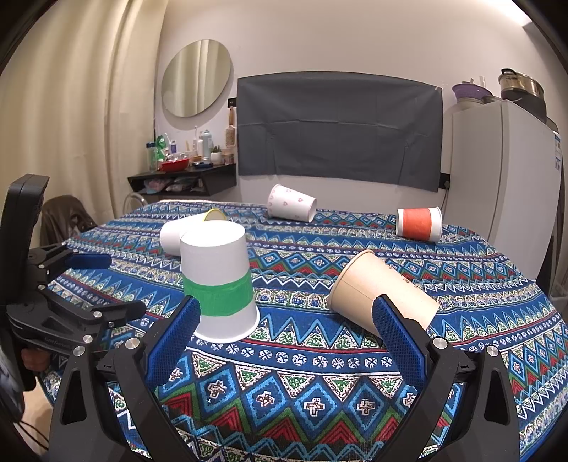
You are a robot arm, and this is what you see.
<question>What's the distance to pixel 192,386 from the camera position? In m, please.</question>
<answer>Pixel 192,386 sits about 0.124 metres away.</answer>
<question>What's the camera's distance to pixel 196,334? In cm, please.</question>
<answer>Roughly 17.0 centimetres from the viewpoint.</answer>
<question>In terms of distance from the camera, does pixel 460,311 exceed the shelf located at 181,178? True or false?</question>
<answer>false</answer>
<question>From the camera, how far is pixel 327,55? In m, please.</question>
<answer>About 0.846 metres.</answer>
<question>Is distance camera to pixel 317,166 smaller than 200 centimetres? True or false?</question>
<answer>true</answer>
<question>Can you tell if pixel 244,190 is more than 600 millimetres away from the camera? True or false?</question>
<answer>true</answer>
